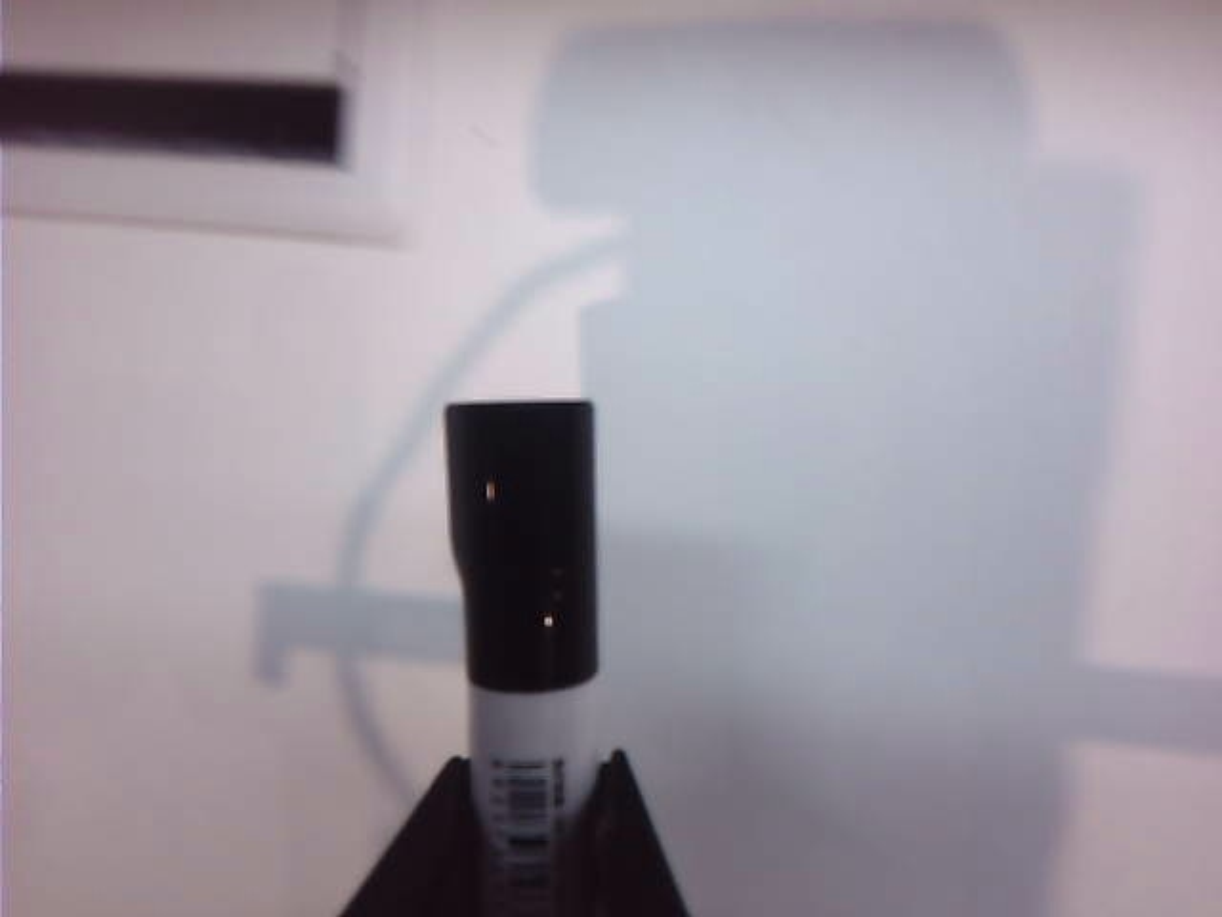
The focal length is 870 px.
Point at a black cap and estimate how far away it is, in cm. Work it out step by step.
Pixel: (520, 457)
Edge pixels: (519, 402), (523, 690)
Apparent size = √((523 − 519)² + (690 − 402)²) = 288 px
Real size ≈ 2.8 cm
Distance from the camera = focal length × real size / apparent size = 870 × 2.8 / 288 = 8.5 cm
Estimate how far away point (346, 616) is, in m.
0.17
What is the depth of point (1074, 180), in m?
0.14
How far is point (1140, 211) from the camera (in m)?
0.14
